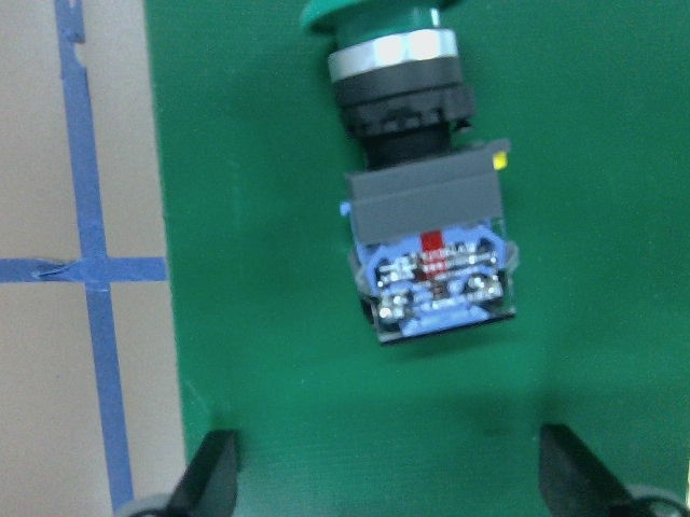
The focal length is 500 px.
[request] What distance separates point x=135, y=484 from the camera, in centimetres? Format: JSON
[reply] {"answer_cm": 22.0}
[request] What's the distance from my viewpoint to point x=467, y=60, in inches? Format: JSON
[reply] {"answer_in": 5.1}
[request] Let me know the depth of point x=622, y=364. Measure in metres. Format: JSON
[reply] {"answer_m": 0.145}
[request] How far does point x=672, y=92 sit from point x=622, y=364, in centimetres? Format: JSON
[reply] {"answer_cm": 7.7}
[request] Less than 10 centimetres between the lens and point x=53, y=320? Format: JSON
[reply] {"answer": false}
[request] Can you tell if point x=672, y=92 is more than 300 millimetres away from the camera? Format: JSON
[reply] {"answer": false}
